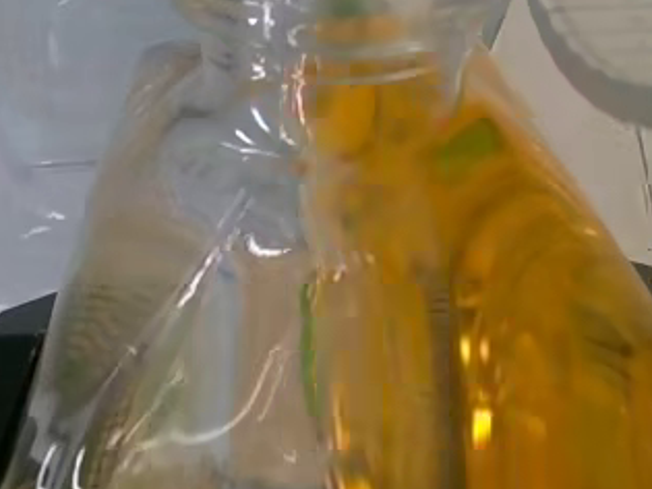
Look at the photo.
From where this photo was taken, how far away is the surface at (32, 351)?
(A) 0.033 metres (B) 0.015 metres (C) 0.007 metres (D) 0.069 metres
(D) 0.069 metres
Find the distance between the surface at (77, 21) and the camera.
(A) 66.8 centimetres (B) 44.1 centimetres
(B) 44.1 centimetres
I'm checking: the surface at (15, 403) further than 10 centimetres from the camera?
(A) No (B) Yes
(A) No
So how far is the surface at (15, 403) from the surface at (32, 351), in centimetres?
0.6 centimetres
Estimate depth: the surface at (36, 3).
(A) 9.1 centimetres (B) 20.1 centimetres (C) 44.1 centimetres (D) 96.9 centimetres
(C) 44.1 centimetres
